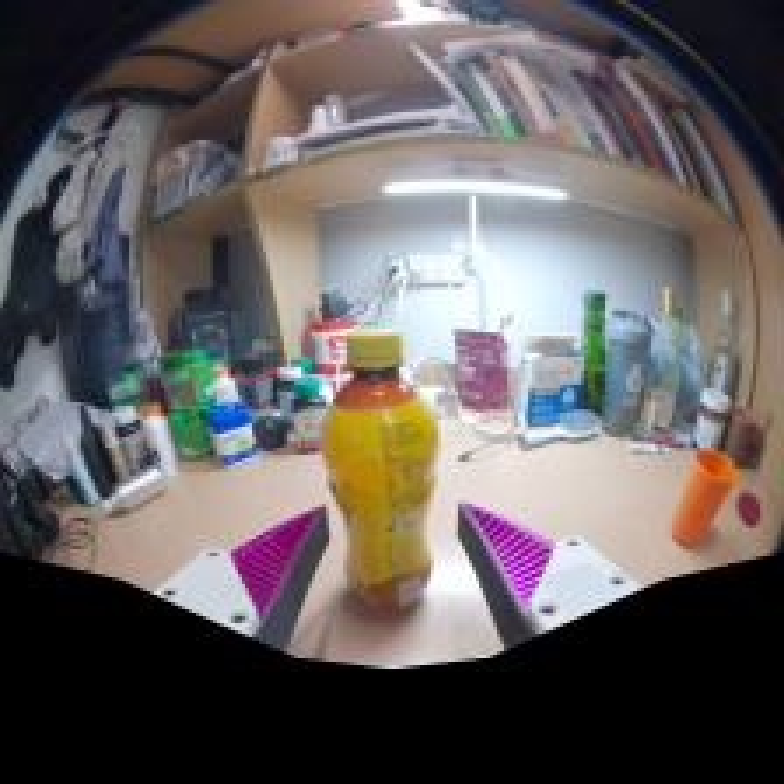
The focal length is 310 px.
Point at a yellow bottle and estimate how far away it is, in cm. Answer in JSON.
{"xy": [379, 446], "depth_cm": 14.6}
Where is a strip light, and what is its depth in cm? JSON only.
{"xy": [411, 187], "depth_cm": 42.4}
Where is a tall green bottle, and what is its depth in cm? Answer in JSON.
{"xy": [593, 302], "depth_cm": 47.3}
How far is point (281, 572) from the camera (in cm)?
9.0
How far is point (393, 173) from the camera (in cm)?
42.8
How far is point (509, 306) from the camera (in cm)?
69.9
